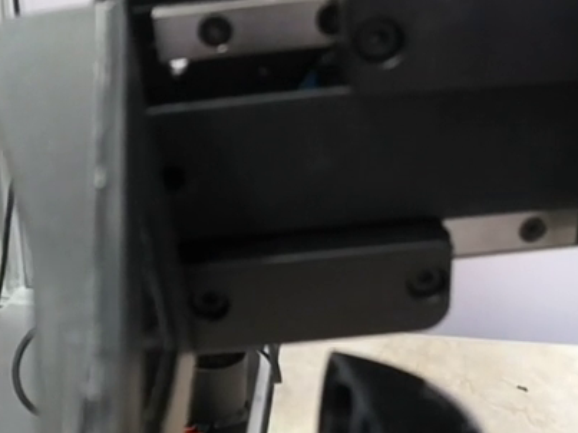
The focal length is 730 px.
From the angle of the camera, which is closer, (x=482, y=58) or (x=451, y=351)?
(x=482, y=58)

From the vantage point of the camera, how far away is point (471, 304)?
30.24 inches

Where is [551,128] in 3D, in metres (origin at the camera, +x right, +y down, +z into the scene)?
(0.045, -0.015, 0.122)

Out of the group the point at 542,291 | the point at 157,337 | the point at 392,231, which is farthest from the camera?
the point at 542,291

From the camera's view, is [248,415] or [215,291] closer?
[215,291]

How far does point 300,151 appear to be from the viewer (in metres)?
0.12

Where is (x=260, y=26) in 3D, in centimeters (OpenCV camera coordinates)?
(-0.4, -3.1, 11.8)

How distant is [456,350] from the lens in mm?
703

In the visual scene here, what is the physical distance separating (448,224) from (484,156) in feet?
0.05

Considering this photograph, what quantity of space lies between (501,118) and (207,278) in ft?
0.18

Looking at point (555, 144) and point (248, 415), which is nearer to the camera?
point (555, 144)

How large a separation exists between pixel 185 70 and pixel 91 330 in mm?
68

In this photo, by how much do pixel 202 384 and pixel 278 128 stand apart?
0.45 m

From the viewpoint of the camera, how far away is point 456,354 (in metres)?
0.69

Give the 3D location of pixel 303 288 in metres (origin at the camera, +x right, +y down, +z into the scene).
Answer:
(0.003, 0.013, 0.127)

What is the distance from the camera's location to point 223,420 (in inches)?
21.71

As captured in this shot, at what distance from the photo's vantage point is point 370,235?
0.13 meters

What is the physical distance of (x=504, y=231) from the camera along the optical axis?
0.14 m

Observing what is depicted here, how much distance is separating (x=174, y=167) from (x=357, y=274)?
0.04 metres

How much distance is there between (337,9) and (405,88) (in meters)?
0.02

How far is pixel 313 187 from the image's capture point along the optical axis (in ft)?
0.40

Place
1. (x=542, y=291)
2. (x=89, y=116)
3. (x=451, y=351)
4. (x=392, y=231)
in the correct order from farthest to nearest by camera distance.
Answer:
(x=542, y=291) → (x=451, y=351) → (x=392, y=231) → (x=89, y=116)

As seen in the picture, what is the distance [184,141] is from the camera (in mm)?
117
